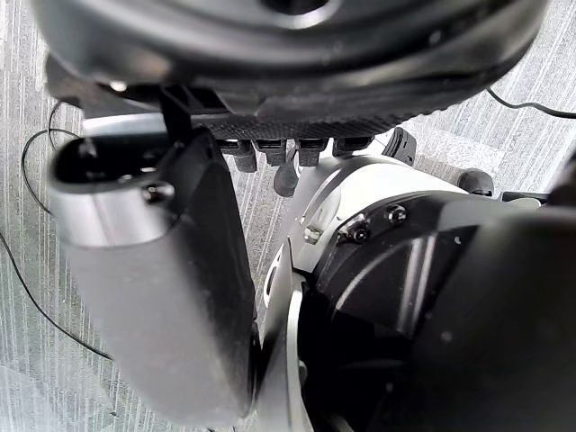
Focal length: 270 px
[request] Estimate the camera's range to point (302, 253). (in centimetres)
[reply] 15.5 centimetres
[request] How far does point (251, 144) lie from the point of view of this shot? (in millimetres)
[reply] 111 millimetres
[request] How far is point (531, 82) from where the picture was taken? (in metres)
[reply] 0.540 metres
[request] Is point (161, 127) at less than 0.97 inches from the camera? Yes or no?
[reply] no
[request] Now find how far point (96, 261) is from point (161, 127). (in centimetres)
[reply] 2.7 centimetres
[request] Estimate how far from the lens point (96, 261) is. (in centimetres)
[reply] 4.6 centimetres
